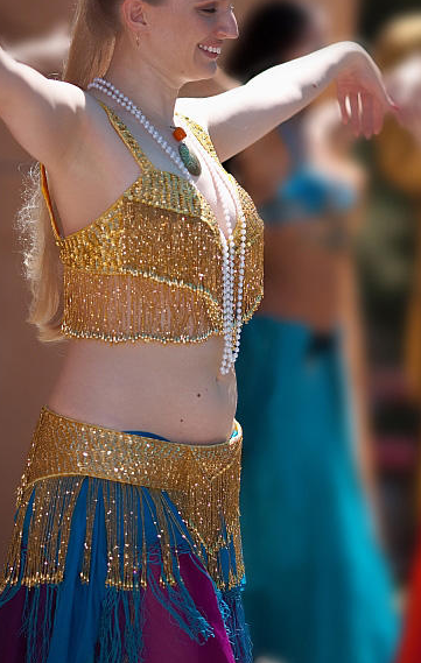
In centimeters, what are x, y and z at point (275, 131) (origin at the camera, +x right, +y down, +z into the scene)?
(17, -51, 729)

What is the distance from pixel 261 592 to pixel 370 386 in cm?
90

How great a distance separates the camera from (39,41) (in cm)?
714

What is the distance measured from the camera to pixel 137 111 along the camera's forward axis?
4.50m

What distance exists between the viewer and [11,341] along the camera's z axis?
7616mm

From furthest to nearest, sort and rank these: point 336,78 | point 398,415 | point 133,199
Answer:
point 398,415 → point 336,78 → point 133,199

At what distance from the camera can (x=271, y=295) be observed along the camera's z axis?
24.3 feet

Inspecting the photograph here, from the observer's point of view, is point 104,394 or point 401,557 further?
point 401,557

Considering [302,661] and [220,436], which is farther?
[302,661]

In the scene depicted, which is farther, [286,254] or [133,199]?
[286,254]

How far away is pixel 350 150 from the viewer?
271 inches

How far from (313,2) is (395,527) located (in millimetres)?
1290

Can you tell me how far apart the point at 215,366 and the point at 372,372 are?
245cm

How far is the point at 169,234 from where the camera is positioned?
4381 mm

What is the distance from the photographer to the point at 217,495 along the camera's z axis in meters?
4.58

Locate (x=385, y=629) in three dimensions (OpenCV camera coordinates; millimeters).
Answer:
(455, 776, 7467)

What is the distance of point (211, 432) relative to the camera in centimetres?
454

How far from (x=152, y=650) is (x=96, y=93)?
883mm

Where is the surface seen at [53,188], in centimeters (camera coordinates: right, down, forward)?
(-24, -22, 440)

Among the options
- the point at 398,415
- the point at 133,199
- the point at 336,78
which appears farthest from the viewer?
the point at 398,415

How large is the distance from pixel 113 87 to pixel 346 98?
773 mm

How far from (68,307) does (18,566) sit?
0.42 metres

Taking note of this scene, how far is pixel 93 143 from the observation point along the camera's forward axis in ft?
14.1
